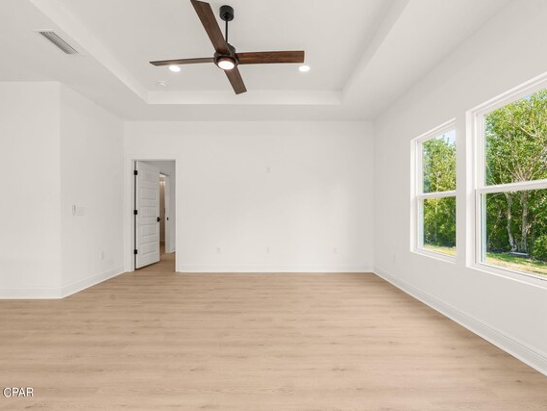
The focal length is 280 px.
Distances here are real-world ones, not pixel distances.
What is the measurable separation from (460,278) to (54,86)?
5381mm

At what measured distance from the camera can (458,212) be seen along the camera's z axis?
2.94m

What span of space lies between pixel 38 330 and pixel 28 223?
1655 mm

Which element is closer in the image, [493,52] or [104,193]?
[493,52]

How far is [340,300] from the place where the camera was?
3.57m

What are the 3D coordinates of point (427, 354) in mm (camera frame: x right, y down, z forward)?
(1232, 1196, 2245)

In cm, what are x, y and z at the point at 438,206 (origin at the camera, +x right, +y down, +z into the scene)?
(207, 1, 351)

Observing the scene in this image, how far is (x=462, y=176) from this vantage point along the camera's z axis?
9.36 feet

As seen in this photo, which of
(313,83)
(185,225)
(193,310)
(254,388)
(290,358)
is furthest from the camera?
(185,225)

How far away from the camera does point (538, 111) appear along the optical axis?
2.19 m

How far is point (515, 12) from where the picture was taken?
2.21 metres

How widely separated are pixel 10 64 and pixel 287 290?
4.42 metres

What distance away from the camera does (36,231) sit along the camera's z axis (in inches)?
143

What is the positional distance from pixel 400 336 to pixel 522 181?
5.50 ft

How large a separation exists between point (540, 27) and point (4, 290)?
6.14 metres

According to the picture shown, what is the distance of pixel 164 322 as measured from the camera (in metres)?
2.89

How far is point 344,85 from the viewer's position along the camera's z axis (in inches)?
165

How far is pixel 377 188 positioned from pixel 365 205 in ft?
1.27

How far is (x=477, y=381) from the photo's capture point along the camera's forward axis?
1.89m

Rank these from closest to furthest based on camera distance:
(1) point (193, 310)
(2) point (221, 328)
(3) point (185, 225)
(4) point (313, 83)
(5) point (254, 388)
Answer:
(5) point (254, 388) < (2) point (221, 328) < (1) point (193, 310) < (4) point (313, 83) < (3) point (185, 225)

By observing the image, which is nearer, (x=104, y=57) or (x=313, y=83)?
(x=104, y=57)

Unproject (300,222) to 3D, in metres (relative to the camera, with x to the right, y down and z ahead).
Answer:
(0.51, 0.33, 5.28)

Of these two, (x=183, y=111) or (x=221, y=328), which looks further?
(x=183, y=111)
